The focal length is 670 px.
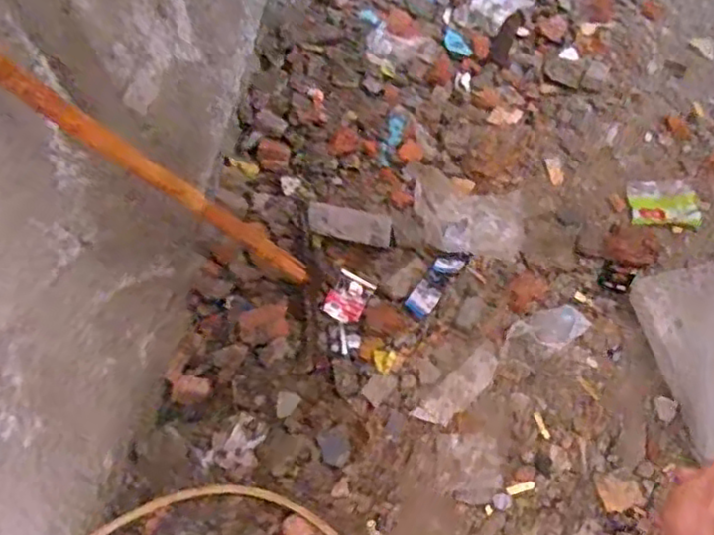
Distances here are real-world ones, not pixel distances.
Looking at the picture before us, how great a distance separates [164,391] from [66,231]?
43.7 centimetres

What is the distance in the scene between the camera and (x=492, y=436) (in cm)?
135.0

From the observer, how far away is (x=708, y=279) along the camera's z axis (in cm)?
138.3

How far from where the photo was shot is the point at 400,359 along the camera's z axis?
147.8cm

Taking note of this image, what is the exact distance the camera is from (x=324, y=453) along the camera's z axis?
1.370m

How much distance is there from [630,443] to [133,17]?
1255 millimetres

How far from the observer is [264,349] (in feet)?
5.073

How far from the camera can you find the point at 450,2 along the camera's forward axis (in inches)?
79.45

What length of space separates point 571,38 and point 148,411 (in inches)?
59.02

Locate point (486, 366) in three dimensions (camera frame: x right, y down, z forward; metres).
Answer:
(0.289, 0.219, 1.441)

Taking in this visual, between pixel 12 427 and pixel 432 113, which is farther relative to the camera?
pixel 432 113

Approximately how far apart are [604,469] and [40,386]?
1.030 meters

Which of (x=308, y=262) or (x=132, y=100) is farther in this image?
(x=308, y=262)

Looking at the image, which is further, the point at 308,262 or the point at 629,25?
the point at 629,25

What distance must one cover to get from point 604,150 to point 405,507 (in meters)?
1.026

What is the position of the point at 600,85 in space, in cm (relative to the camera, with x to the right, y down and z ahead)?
(67.1, -49.4, 180.2)

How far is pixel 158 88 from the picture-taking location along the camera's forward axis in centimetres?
136.9

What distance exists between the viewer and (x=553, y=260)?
1.545 metres

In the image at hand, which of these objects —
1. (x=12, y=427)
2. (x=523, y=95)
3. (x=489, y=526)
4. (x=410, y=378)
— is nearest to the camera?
(x=12, y=427)

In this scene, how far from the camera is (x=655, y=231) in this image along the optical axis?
1.507 m

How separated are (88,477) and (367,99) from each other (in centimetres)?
112.2

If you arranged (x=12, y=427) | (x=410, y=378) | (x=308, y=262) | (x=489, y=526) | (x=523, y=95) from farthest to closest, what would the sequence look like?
(x=523, y=95)
(x=308, y=262)
(x=410, y=378)
(x=489, y=526)
(x=12, y=427)

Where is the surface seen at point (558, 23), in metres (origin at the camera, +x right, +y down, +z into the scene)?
(0.595, -0.706, 1.944)
